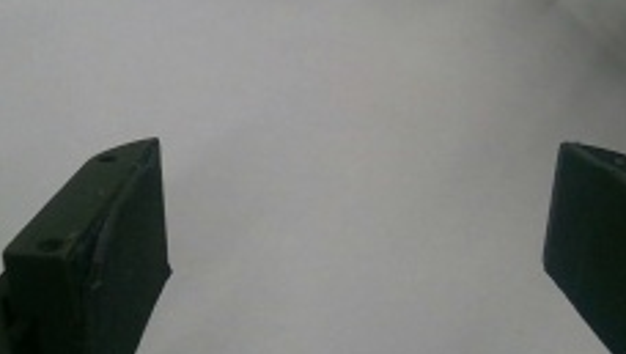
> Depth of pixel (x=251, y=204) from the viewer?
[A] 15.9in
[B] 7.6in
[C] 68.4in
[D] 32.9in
[B]
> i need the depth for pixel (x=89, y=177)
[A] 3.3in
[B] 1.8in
[A]
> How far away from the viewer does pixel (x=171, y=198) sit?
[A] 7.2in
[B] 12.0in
[A]
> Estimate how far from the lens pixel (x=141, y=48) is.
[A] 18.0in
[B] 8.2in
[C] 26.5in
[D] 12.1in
[B]
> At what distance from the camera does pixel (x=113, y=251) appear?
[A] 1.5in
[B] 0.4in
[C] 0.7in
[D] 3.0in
[D]
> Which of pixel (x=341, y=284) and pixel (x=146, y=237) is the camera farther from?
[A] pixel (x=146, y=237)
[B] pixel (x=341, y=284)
[B]
